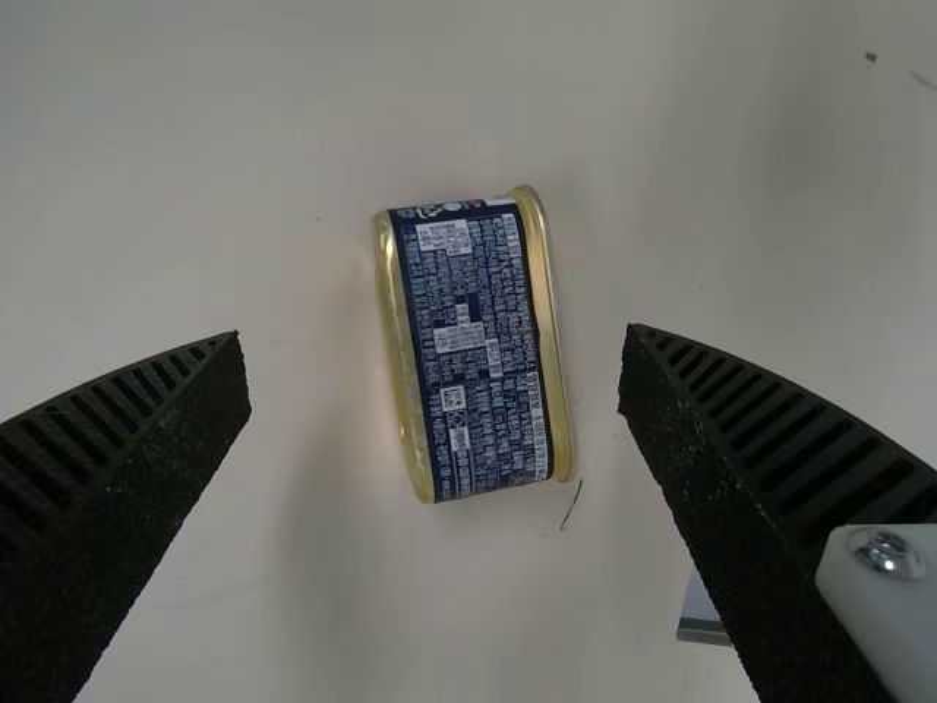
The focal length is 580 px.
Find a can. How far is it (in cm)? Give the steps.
Pixel: (466, 296)
Endpoints: (453, 201), (498, 488)
Apparent size = √((498 - 453)² + (488 - 201)²) = 291 px
Actual size ≈ 9.5 cm
Distance from the camera = focal length × actual size / apparent size = 580 × 9.5 / 291 = 18.9 cm
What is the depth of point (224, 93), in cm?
20.1
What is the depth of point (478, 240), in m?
0.182
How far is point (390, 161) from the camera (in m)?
0.219
